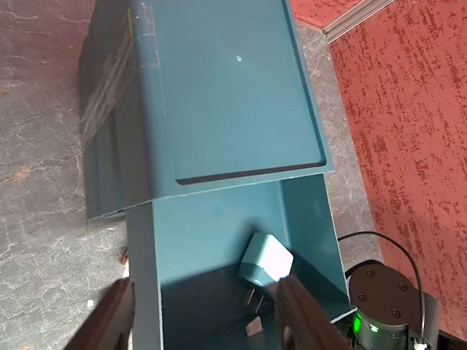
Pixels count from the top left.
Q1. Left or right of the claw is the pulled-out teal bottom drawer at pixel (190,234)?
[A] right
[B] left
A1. B

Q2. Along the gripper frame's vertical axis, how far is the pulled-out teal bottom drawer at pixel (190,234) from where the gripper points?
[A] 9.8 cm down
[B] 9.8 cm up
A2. A

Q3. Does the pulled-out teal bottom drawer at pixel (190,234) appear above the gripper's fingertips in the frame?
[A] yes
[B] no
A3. A

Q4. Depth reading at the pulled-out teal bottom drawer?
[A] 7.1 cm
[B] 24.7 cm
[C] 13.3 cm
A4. B

